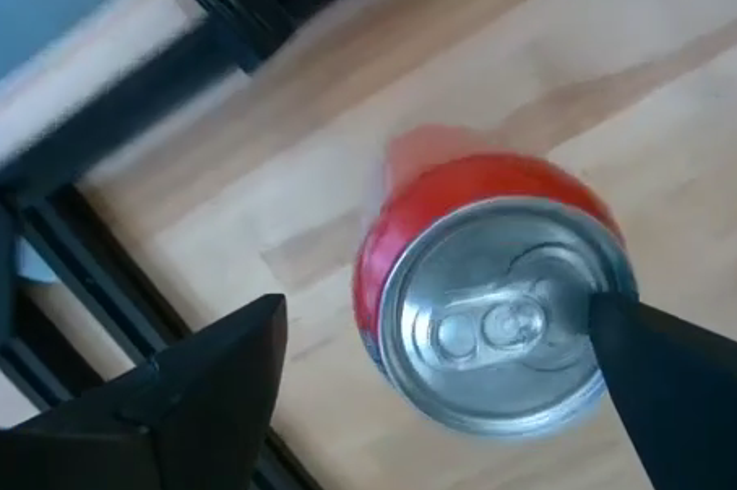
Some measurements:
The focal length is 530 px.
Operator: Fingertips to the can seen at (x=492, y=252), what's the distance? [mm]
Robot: 18
